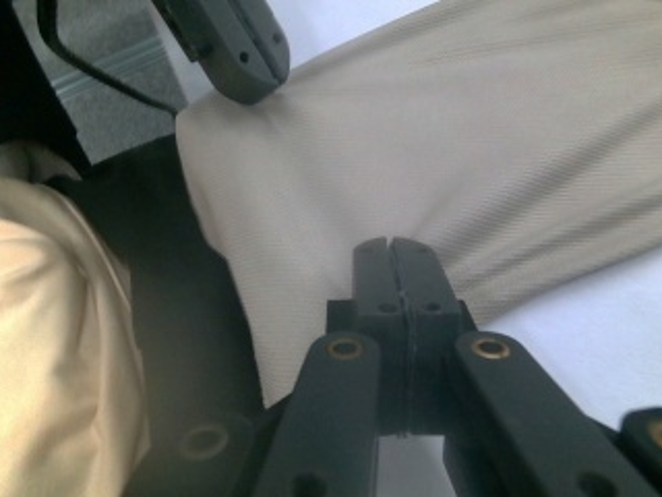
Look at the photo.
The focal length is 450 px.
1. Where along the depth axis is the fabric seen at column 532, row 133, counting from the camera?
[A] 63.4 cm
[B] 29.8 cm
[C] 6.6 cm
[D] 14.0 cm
D
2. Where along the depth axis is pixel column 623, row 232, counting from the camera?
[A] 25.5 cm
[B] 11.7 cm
B
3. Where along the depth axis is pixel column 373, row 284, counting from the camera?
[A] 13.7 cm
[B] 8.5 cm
B
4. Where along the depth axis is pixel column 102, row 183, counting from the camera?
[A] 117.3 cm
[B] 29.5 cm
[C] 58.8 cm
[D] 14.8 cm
B
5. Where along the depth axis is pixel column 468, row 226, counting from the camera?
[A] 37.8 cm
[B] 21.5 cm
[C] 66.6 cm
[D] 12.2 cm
D
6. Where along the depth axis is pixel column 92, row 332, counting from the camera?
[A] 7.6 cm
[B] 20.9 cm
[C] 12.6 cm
B
